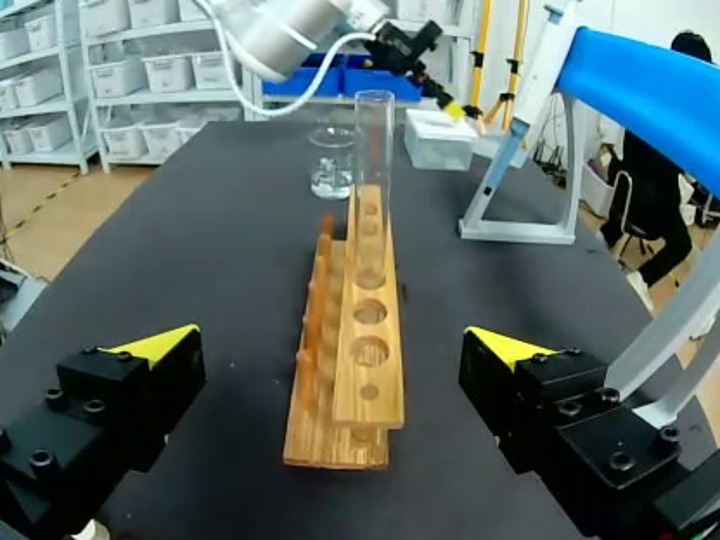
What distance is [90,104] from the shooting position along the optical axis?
1730 mm

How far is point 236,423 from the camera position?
0.241 meters

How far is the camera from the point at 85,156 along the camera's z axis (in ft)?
6.591

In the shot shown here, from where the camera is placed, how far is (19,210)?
1.626 meters

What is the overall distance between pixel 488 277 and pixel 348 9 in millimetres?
396

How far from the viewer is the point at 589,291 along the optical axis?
0.365 m

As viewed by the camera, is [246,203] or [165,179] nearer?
[246,203]

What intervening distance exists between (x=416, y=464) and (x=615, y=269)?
35.7 cm

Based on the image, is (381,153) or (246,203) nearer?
(381,153)

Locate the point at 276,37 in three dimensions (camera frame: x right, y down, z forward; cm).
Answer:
(-10.7, -29.7, 39.3)

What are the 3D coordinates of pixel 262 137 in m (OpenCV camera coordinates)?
(-0.191, -0.256, 0.662)

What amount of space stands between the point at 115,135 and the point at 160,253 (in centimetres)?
216.2

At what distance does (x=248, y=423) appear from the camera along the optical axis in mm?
243

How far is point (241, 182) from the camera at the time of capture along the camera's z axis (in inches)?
20.26

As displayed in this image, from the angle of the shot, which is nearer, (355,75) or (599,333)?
(599,333)

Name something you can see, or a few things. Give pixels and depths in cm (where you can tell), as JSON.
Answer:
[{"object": "glass beaker", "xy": [331, 163]}, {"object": "clear test tube", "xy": [374, 167]}, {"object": "wooden rack", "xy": [355, 355], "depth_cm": 20.0}]

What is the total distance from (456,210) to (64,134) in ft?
10.269

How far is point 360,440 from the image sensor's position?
0.227m
